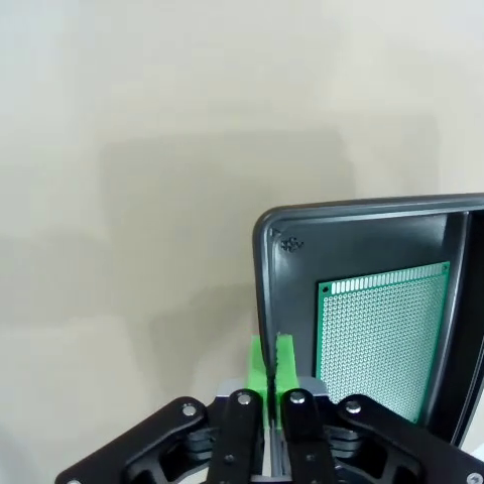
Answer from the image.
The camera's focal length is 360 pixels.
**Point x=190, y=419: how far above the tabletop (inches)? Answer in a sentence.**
Its height is 4.0 in.

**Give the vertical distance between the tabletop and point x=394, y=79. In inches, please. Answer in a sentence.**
It's 0.0 in up.

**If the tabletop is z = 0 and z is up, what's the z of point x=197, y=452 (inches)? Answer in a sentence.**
It's 4.1 in up.

